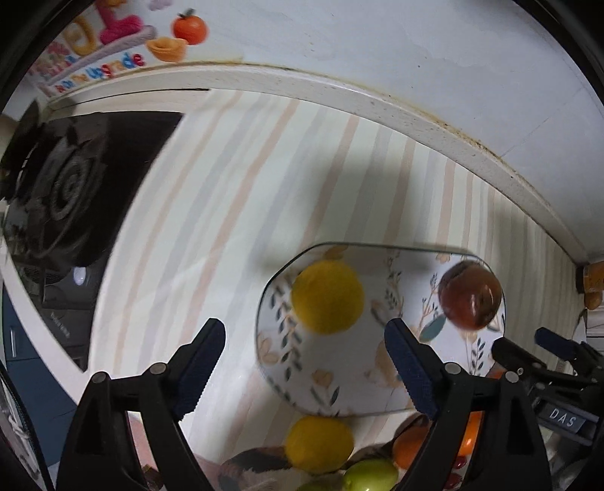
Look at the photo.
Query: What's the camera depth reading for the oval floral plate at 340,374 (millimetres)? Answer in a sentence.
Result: The oval floral plate at 340,374 sits about 197 mm away.
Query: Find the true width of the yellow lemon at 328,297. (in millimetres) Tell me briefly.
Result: 53 mm wide.
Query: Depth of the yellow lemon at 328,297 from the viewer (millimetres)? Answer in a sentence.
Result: It's about 159 mm away.
